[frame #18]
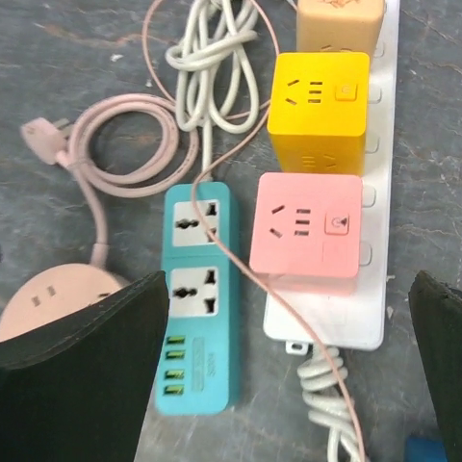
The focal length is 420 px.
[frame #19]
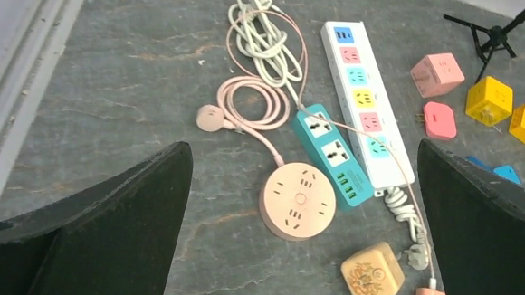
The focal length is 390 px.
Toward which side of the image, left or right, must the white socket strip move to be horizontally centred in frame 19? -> Left.
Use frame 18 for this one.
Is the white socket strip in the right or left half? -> Right.
